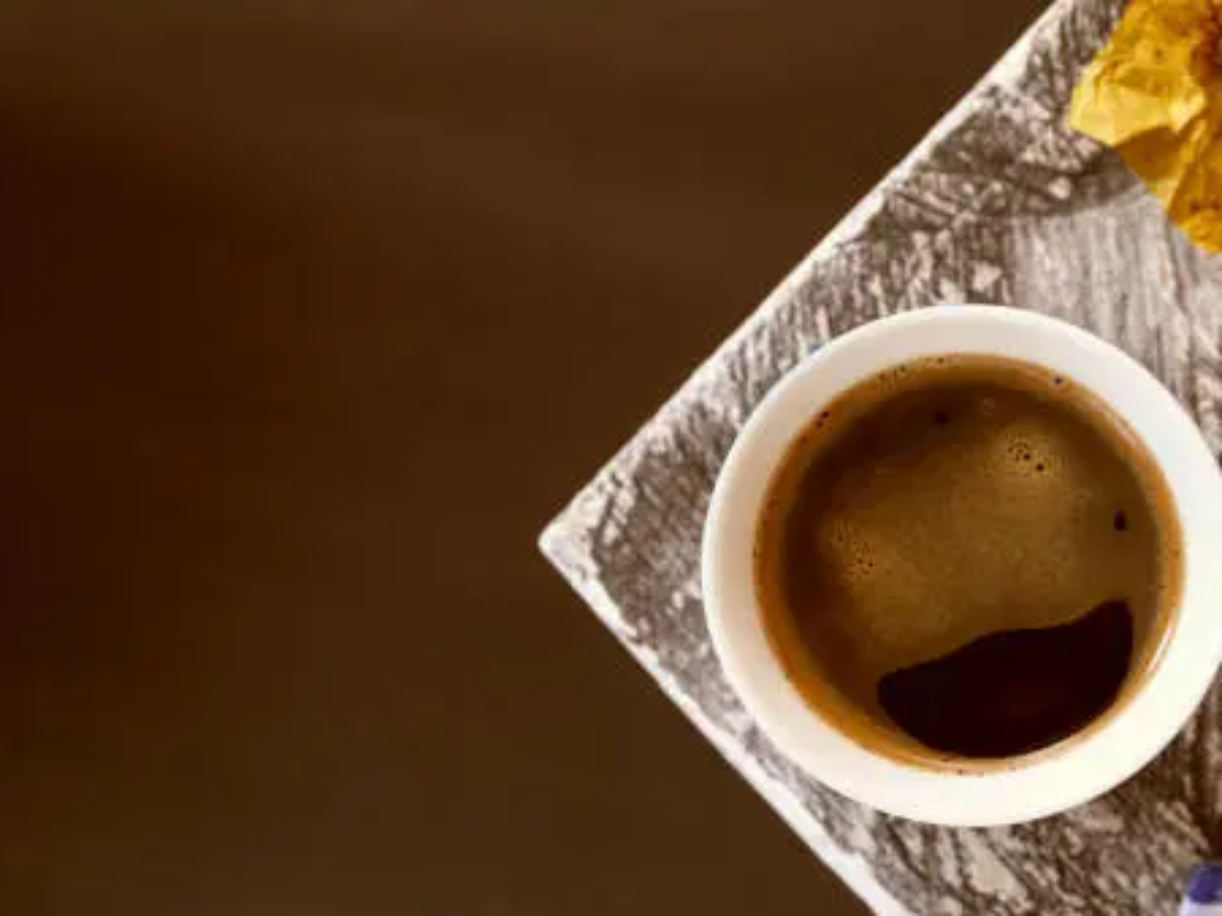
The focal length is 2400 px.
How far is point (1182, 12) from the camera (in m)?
0.447
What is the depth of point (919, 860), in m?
0.435
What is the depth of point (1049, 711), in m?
0.417
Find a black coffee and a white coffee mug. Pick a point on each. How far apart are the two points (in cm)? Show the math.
Black coffee: at (968, 562), depth ~ 41.8 cm
White coffee mug: at (1196, 616), depth ~ 39.0 cm
Gap across the image ~ 3.5 cm
Depth gap = 41.8 - 39.0 = 2.8 cm
Distance = sqrt(gap across the image**2 + depth gap**2) = sqrt(3.5**2 + 2.8**2) = 4.5 cm
